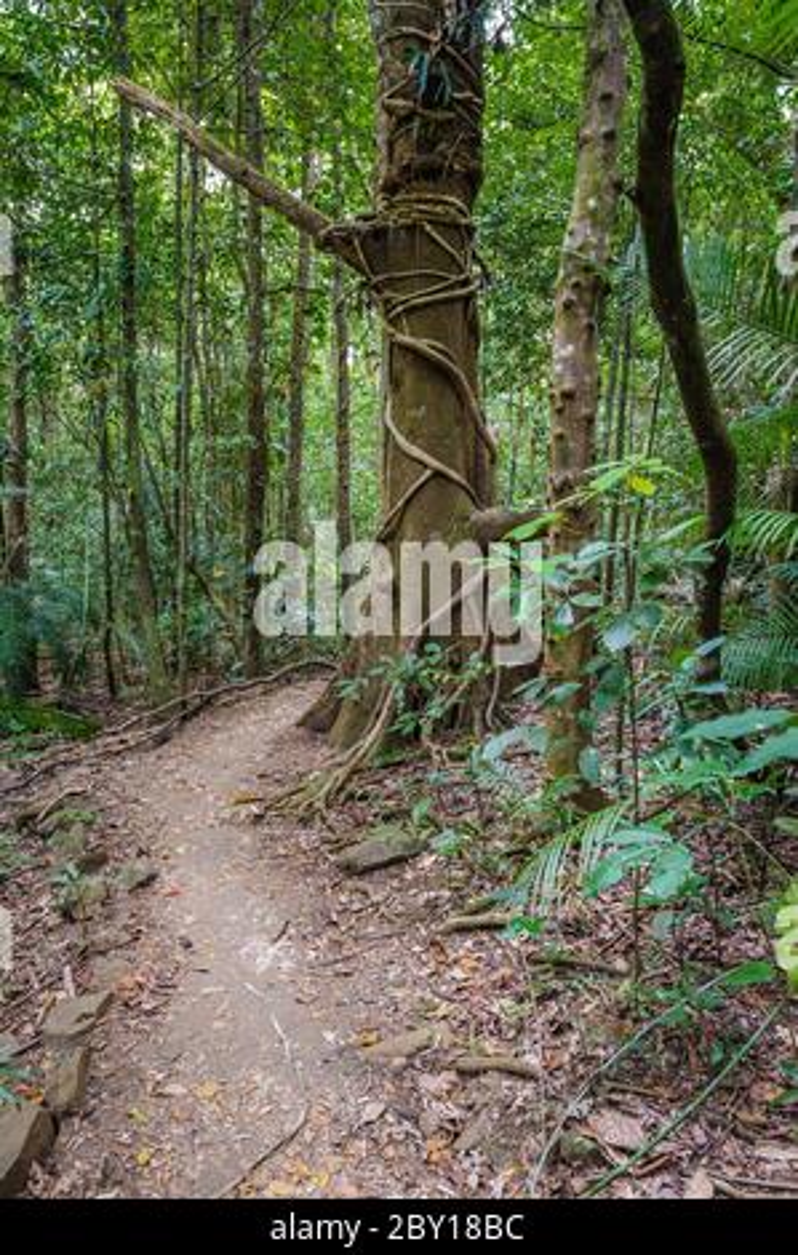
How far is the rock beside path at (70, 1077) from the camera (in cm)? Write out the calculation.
Endpoints: (72, 1046), (61, 1118)
Actual size ≈ 22.4 cm
Size in the image = sqrt((72 - 61)^2 + (1118 - 1046)^2) = 73 px
Focal length ≈ 810 px
Distance from the camera = focal length * actual size / size in the image = 810 * 22.4 / 73 = 248.5 cm
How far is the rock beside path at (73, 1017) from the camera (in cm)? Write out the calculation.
Endpoints: (44, 1041), (111, 992)
Actual size ≈ 29.1 cm
Size in the image = sqrt((111 - 44)^2 + (1041 - 992)^2) = 83 px
Distance from the camera = focal length * actual size / size in the image = 810 * 29.1 / 83 = 284.0 cm
